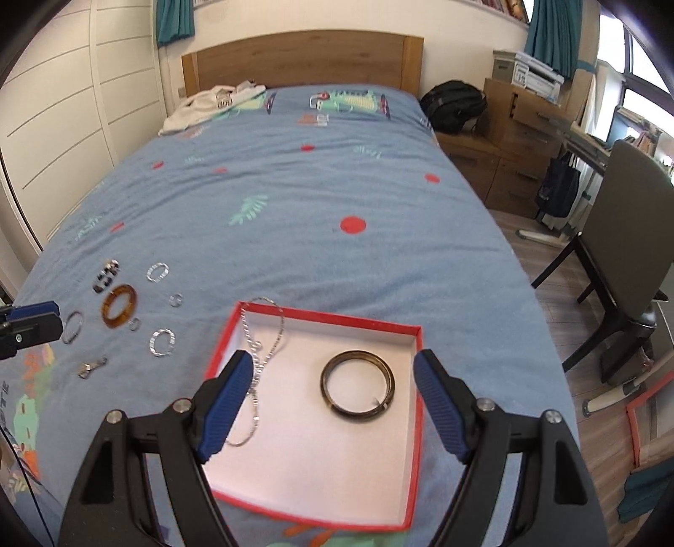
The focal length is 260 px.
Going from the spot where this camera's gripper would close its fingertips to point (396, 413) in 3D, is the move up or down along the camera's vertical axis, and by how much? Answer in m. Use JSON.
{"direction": "down", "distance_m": 0.094}

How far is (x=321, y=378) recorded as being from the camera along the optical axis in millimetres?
254

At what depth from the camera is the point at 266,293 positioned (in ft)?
1.10

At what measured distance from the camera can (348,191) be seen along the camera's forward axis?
0.51 metres

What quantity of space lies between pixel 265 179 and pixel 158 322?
15.66 inches

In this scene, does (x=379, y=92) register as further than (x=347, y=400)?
Yes

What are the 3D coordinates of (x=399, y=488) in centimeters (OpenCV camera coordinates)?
(6.3, 19.2, 18.0)

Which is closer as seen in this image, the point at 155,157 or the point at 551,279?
the point at 155,157

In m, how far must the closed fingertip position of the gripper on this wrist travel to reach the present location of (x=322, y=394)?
0.14

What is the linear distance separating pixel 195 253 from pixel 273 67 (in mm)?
1512

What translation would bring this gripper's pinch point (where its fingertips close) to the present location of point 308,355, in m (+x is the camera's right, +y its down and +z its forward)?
(-0.028, 0.043, 0.150)

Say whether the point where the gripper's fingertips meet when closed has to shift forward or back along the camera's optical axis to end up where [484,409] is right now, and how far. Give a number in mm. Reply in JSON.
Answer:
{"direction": "back", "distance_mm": 63}

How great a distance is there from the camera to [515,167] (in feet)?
3.81

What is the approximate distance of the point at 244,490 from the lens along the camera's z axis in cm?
17.7

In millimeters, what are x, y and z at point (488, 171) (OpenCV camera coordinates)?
(927, -673, 1232)

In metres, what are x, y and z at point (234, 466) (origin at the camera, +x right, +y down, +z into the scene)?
(-0.097, 0.179, 0.193)

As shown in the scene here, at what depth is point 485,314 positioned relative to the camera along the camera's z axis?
30.9 centimetres

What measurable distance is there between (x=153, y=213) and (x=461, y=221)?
668 millimetres

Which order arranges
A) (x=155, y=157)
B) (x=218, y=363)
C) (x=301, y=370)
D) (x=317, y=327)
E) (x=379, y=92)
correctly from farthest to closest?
(x=379, y=92)
(x=155, y=157)
(x=317, y=327)
(x=301, y=370)
(x=218, y=363)

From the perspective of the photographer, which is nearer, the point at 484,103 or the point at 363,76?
the point at 484,103

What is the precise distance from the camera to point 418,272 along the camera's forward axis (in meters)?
0.36

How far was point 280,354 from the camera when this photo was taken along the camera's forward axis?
279 millimetres

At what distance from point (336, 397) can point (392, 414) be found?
2.36 inches

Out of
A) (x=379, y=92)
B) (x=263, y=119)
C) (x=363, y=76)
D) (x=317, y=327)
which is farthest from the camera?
(x=363, y=76)

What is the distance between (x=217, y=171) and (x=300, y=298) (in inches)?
19.25

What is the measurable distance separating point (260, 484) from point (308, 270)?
0.28 metres

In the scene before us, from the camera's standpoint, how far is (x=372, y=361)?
0.27 metres
